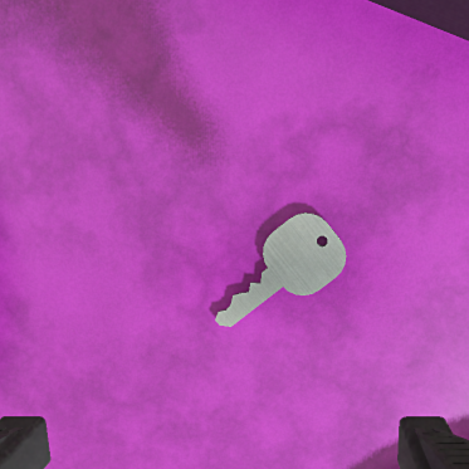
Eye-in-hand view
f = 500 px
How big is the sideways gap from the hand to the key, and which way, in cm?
right by 1.5 centimetres

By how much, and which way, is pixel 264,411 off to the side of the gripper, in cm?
right by 0.4 centimetres

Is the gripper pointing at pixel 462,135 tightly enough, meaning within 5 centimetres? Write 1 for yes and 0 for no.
0

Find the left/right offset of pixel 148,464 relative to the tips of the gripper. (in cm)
left by 4.3 centimetres

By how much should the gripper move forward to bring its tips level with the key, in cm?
7.1 centimetres

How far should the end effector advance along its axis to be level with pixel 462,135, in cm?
7.4 centimetres

